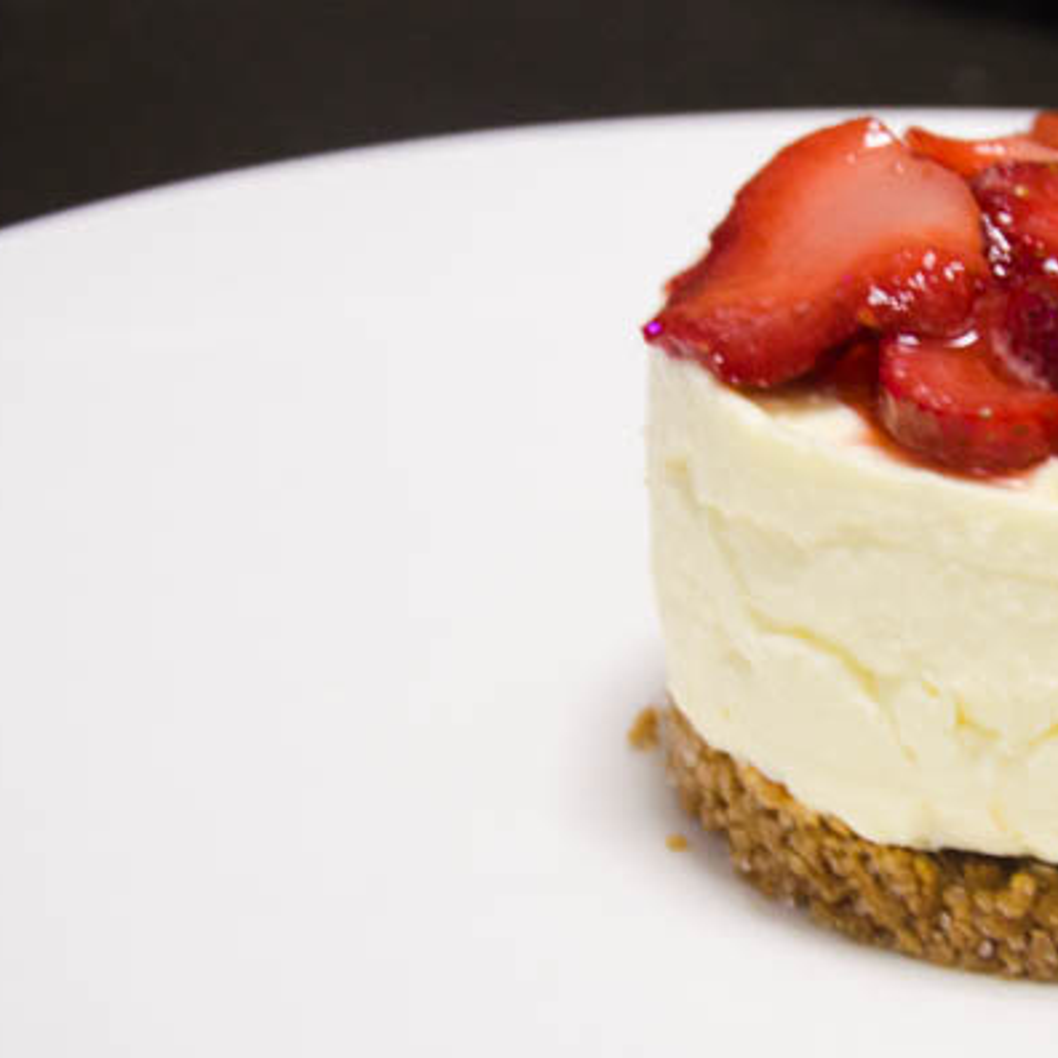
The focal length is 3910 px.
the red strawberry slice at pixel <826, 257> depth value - 32.6 centimetres
